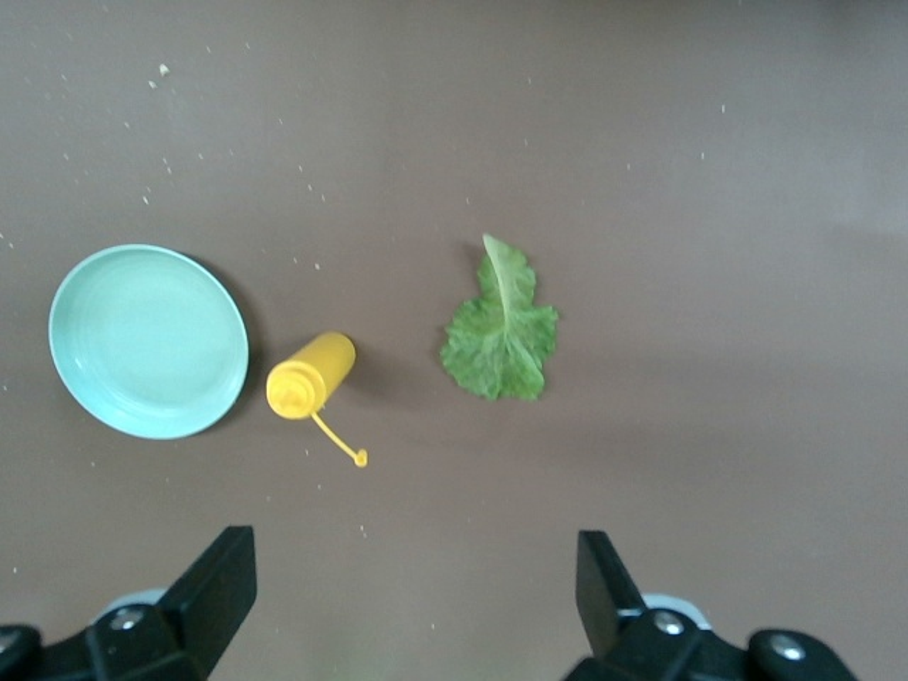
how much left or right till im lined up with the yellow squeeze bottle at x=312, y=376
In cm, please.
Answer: 10 centimeters left
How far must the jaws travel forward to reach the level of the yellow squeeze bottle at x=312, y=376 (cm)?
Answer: 27 centimeters
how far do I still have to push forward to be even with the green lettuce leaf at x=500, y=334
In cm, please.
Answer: 39 centimeters
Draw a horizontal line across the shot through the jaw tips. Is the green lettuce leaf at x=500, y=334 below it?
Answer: no
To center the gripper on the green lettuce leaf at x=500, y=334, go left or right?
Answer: right
